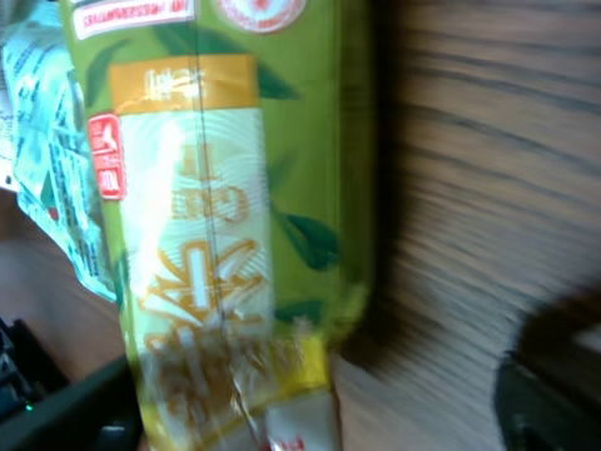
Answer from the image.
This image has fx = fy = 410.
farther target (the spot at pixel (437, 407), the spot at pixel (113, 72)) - The spot at pixel (437, 407).
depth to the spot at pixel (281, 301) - 8.3cm.
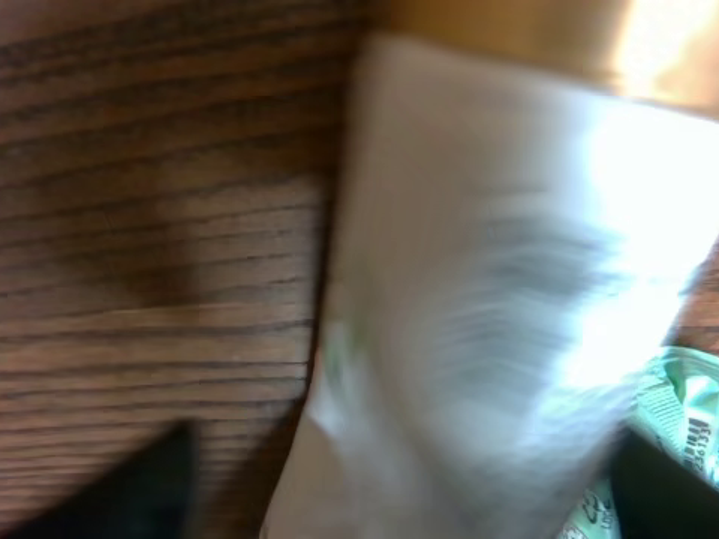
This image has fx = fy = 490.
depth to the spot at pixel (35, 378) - 12.4cm.
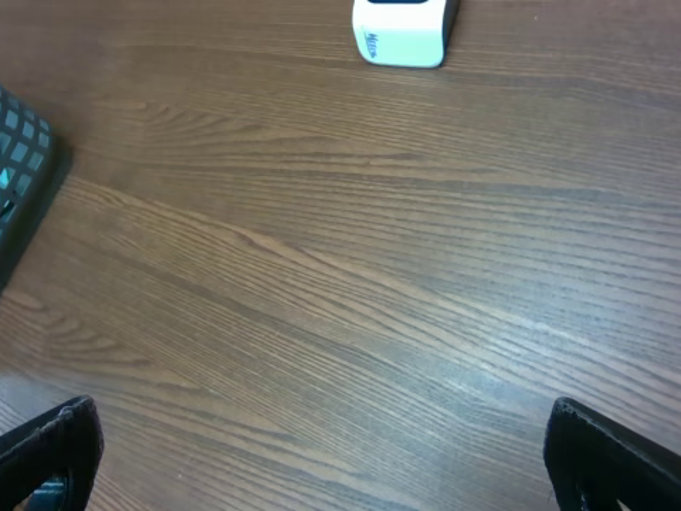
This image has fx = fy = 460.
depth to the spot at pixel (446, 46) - 46.0cm.
